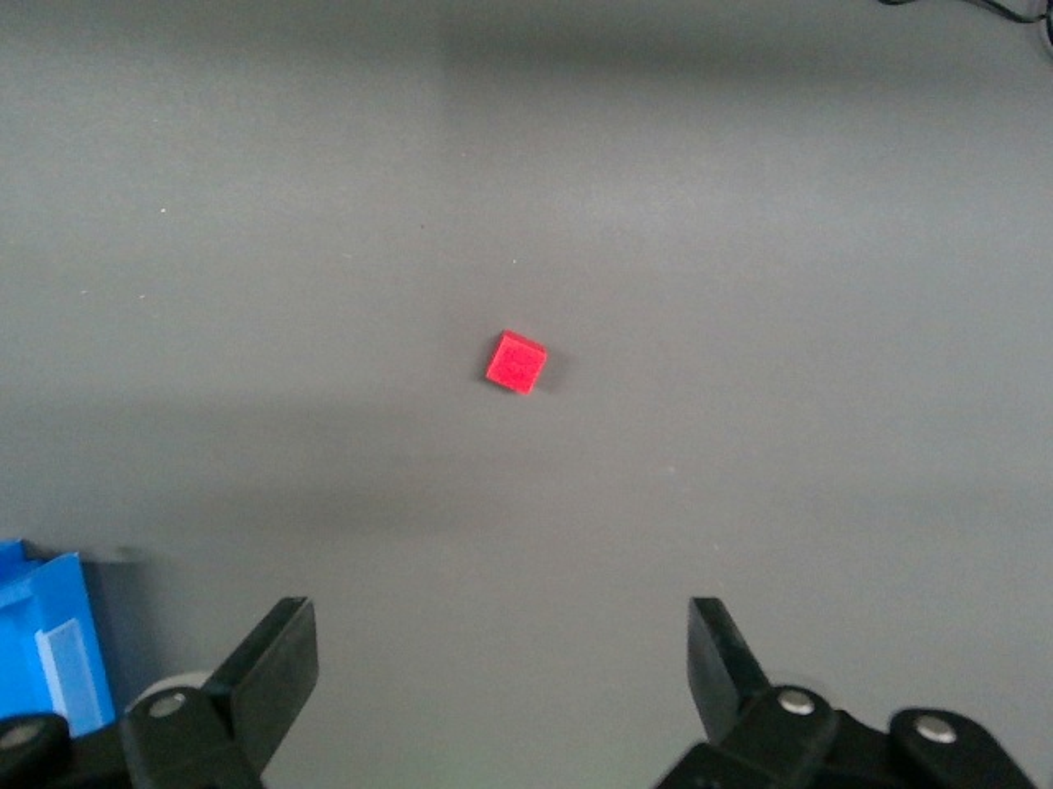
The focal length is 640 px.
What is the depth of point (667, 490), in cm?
55.6
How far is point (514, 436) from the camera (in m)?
0.538
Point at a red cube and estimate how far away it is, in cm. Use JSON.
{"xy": [517, 362], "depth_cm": 49.6}
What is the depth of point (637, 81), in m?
0.483
